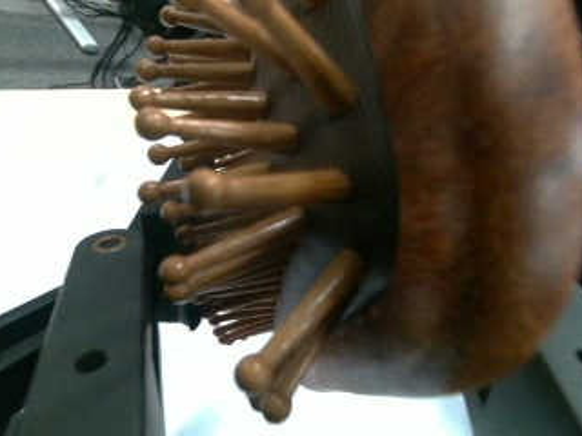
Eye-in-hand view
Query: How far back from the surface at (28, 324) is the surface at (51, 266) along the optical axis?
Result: 210 millimeters
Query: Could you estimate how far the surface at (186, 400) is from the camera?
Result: 284 millimeters
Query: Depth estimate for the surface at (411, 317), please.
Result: 54 millimeters
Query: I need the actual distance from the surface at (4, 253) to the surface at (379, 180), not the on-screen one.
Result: 301 millimeters
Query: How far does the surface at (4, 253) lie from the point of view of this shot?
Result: 266 millimeters
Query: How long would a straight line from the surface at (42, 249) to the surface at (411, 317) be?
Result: 307 millimeters
